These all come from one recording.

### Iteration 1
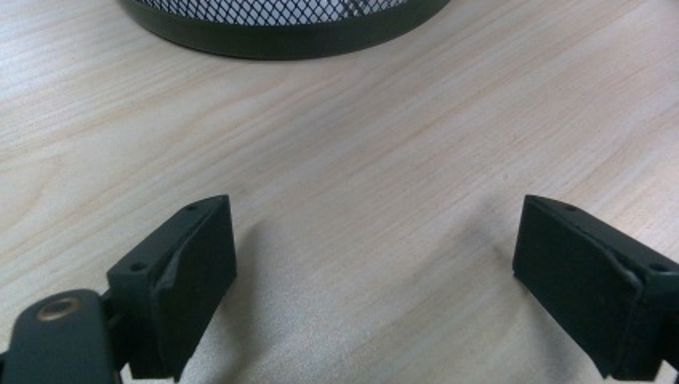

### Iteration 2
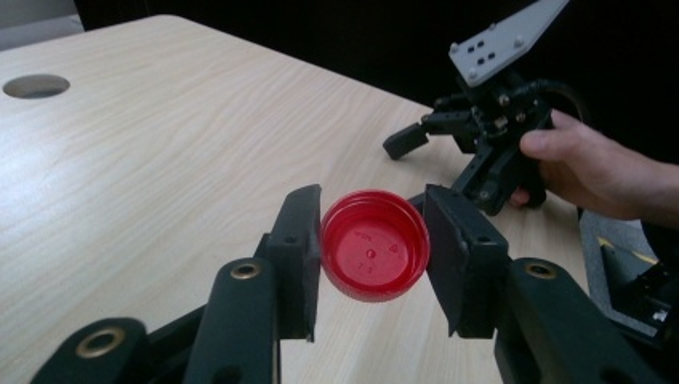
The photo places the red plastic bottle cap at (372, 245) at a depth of 9.5 centimetres.
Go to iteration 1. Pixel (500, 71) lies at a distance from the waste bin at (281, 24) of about 9.0 centimetres.
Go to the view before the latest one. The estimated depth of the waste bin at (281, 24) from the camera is 13.4 centimetres.
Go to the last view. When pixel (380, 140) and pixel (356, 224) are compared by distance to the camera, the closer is pixel (356, 224).
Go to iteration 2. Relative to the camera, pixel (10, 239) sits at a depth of 21.1 centimetres.
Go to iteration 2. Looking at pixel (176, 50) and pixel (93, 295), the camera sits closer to pixel (93, 295).
